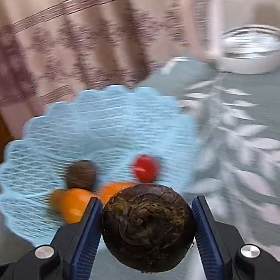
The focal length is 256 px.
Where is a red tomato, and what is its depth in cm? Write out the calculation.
Position in the image: (145, 167)
Endpoints: (131, 168), (159, 168)
Span in pixels = 159 - 131 = 28 px
Real span: about 2.9 cm
Distance from the camera = focal length * real span / span in pixels = 256 * 2.9 / 28 = 26.5 cm
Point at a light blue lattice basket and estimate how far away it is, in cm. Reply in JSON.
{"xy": [50, 130], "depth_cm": 30.5}
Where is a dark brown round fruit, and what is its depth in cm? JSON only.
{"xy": [148, 228], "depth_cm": 10.1}
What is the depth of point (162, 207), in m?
0.104
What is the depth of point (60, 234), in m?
0.089
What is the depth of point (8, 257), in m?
0.222
